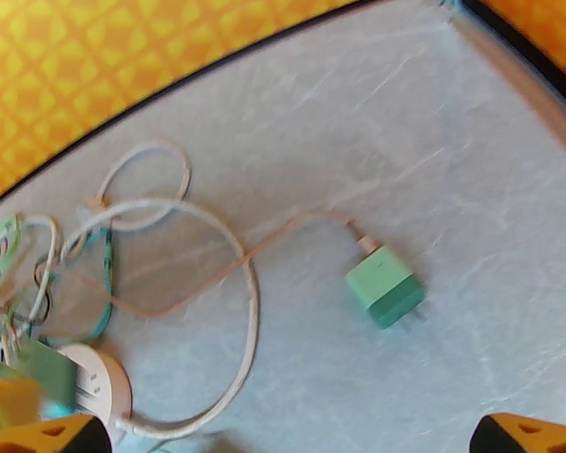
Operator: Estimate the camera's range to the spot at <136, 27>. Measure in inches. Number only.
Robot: 17.8
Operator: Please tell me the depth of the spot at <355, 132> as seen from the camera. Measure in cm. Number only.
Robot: 38.9
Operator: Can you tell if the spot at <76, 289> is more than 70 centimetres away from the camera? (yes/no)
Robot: No
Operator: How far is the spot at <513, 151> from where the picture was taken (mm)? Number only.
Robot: 328
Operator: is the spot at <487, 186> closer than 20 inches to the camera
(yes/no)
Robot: Yes
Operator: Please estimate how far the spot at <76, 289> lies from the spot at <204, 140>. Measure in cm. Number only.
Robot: 21.3
